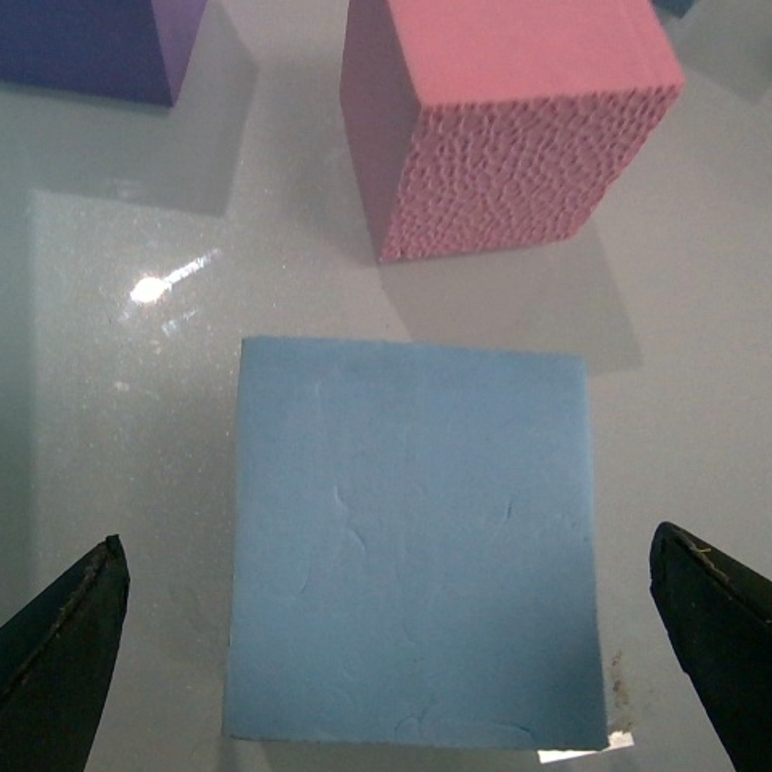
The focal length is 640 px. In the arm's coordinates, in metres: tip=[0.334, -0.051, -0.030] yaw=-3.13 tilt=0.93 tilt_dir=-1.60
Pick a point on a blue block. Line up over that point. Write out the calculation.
Blue block: pixel (414, 484)
Going straight down, the gripper lands at: (369, 530)
Offset right in the image ≈ 0.005 m
Offset up in the image ≈ 0.005 m
Image right, in the arm's axes = (cos(yaw), sin(yaw)) = (cos(-3.13), sin(-3.13)) = (-1.000, -0.012)
Image up, in the arm's axes = (-sin(yaw), cos(yaw)) = (0.012, -1.000)
Move = offset right * image right + offset up * image up = 0.005 * (-1.000, -0.012) + 0.005 * (0.012, -1.000) = (-0.005, -0.005) m
Goal = tip + move = (0.334, -0.051) + (-0.005, -0.005) = (0.329, -0.056) m
Length of the move = sqrt((-0.005)^2 + (-0.005)^2) = 0.007 m
Lined up already (within 0.02 m)? 0.007 < 0.02, so yes
